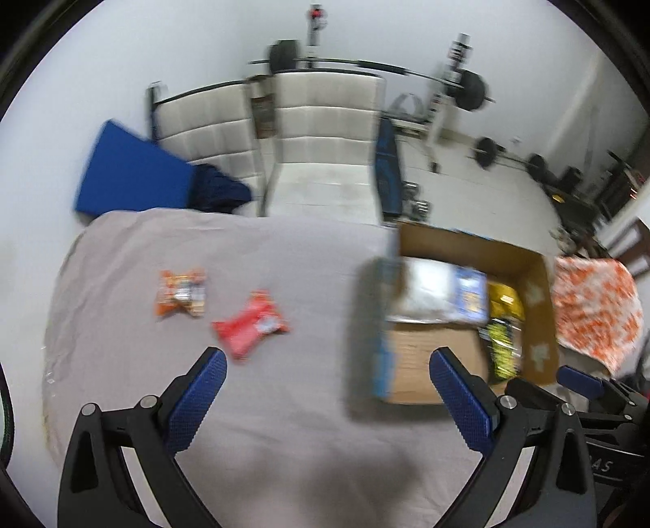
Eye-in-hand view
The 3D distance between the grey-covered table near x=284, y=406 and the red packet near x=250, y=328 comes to 13.1 cm.
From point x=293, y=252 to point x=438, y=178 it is 163.0 cm.
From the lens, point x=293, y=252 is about 44.6 cm away.
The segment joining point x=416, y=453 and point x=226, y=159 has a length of 107.4 cm.
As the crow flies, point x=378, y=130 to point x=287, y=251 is 149.2 cm.
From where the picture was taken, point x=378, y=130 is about 150.5 cm away.
